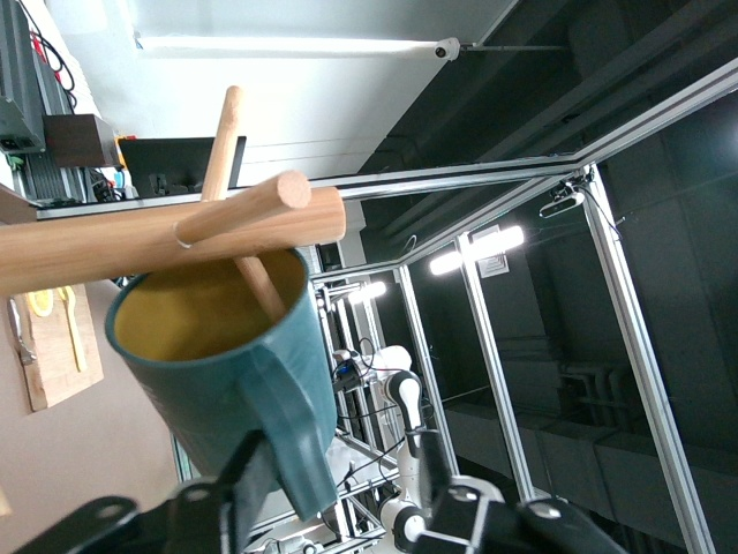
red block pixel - red block not found
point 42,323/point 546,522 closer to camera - point 546,522
